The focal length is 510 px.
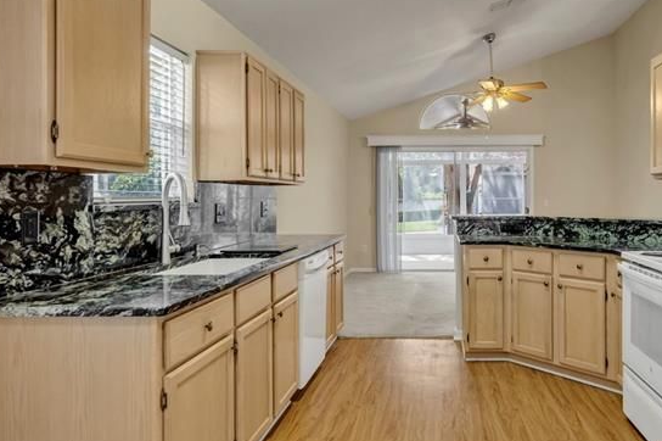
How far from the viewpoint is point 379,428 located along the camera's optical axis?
2801 mm

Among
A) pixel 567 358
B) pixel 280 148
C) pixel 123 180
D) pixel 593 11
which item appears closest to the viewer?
pixel 123 180

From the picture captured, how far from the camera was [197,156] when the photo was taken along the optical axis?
334 cm

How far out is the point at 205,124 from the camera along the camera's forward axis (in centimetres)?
332

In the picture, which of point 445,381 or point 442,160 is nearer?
point 445,381

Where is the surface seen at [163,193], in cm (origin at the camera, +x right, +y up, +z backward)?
(-83, 15, -289)

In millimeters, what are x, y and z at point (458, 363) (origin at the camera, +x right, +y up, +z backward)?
(974, -1067, -3737)

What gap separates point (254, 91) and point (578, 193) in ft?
20.3

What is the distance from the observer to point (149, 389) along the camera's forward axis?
1738 mm

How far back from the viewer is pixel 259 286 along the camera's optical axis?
257cm

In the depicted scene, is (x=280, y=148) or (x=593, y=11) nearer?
(x=280, y=148)

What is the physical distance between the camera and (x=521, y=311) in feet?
11.7

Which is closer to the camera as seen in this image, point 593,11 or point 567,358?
point 567,358

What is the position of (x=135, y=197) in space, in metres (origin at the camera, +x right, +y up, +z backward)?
(-0.93, 0.12, -2.79)

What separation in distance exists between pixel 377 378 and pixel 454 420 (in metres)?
0.81

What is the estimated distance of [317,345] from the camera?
359 cm

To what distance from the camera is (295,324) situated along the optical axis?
3.14 m

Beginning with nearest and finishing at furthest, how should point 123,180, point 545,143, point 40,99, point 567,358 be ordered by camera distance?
point 40,99 < point 123,180 < point 567,358 < point 545,143

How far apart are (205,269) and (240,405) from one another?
78 cm

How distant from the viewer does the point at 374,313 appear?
548cm

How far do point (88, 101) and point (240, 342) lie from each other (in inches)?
44.1

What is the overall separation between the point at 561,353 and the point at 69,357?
2825mm

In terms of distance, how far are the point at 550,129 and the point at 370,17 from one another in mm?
4911
